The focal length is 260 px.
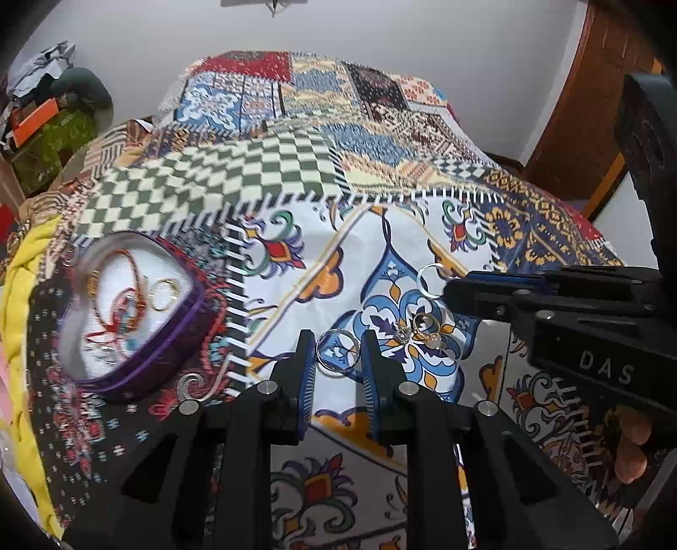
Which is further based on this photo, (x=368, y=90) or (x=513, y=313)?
(x=368, y=90)

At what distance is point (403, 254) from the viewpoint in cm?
16.7

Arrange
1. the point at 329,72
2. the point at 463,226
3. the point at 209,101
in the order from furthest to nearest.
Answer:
the point at 329,72, the point at 209,101, the point at 463,226

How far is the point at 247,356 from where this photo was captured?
0.409 ft

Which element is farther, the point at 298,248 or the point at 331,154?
the point at 331,154

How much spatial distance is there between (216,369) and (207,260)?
0.073 meters

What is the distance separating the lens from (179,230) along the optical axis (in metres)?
0.161

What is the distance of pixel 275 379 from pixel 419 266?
121mm

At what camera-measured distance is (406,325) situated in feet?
0.507

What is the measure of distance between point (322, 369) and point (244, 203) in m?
0.118

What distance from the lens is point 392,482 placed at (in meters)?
0.094

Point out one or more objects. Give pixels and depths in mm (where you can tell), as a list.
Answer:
- red cord bracelet [121,296]
- bed [322,271]: 158 mm
- gold ring [164,292]
- plain silver ring [338,351]

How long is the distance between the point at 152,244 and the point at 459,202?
0.756 feet

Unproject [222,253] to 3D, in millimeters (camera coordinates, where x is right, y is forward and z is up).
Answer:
(-77, 160, 14)

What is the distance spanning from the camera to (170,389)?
0.107m

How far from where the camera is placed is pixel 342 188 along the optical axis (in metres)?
0.185

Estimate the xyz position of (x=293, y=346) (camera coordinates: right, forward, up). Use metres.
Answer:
(-0.024, 0.132, -0.038)

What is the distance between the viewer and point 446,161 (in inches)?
13.42
